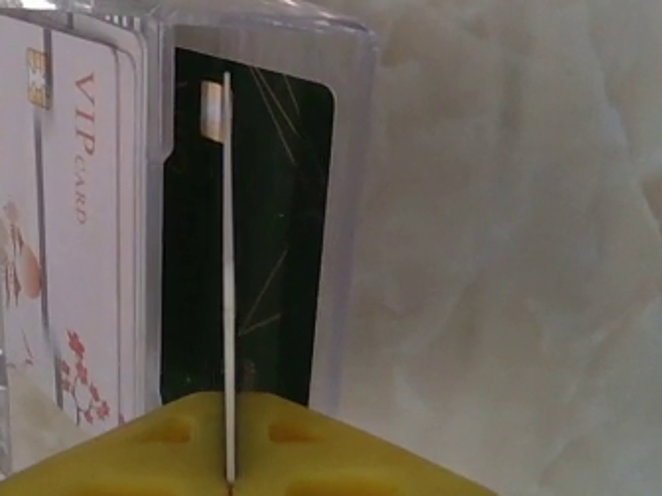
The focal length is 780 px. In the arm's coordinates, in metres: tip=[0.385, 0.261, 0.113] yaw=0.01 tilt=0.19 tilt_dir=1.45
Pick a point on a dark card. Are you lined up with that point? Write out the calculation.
Dark card: pixel (282, 252)
Spot straight below the gripper: (224, 258)
Error right in the image ≈ 0.010 m
Error up in the image ≈ 0.004 m
Image right, in the arm's axes = (cos(yaw), sin(yaw)) = (cos(0.01), sin(0.01)) = (1.000, 0.010)
Image up, in the arm's axes = (-sin(yaw), cos(yaw)) = (-0.010, 1.000)
Move = error right · image right + error up · image up = 0.010 · (1.000, 0.010) + 0.004 · (-0.010, 1.000) = (0.010, 0.004) m
New position = tip + move = (0.385, 0.261) + (0.010, 0.004) = (0.395, 0.265) m
Length of the move = √(0.010² + 0.004²) = 0.011 m
Lined up (within 0.02 m)? 0.011 < 0.02, so yes
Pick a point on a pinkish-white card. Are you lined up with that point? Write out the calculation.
Pinkish-white card: pixel (71, 233)
Spot straight below the gripper: (224, 258)
Error right in the image ≈ -0.030 m
Error up in the image ≈ 0.000 m
Image right, in the arm's axes = (cos(yaw), sin(yaw)) = (cos(0.01), sin(0.01)) = (1.000, 0.010)
Image up, in the arm's axes = (-sin(yaw), cos(yaw)) = (-0.010, 1.000)
Move = error right · image right + error up · image up = -0.030 · (1.000, 0.010) + 0.000 · (-0.010, 1.000) = (-0.030, 0.000) m
New position = tip + move = (0.385, 0.261) + (-0.030, 0.000) = (0.355, 0.261) m
Length of the move = √((-0.030)² + 0.000²) = 0.030 m
Lined up (within 0.02 m)? 0.030 ≥ 0.02, so no
